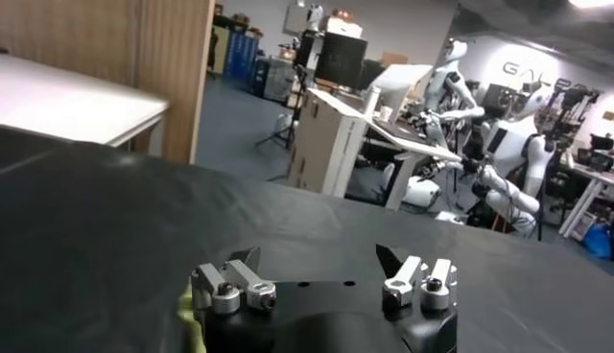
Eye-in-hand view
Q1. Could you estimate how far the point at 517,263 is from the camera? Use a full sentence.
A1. The estimated depth of the point at 517,263 from the camera is 0.64 metres.

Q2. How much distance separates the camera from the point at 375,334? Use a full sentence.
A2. Judging by eye, the point at 375,334 is 0.14 metres from the camera.

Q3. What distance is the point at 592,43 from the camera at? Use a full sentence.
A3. The point at 592,43 lies at roughly 5.18 metres from the camera.

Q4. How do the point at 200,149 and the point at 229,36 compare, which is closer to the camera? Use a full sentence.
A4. Out of the point at 200,149 and the point at 229,36, closest to the camera is the point at 200,149.

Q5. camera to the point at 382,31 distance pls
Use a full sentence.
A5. The camera is separated from the point at 382,31 by 5.95 metres.

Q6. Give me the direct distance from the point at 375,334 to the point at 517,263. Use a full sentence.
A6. As the crow flies, the point at 375,334 to the point at 517,263 is 0.66 metres.

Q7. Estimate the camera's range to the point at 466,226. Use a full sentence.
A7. The photo places the point at 466,226 at a depth of 0.75 metres.

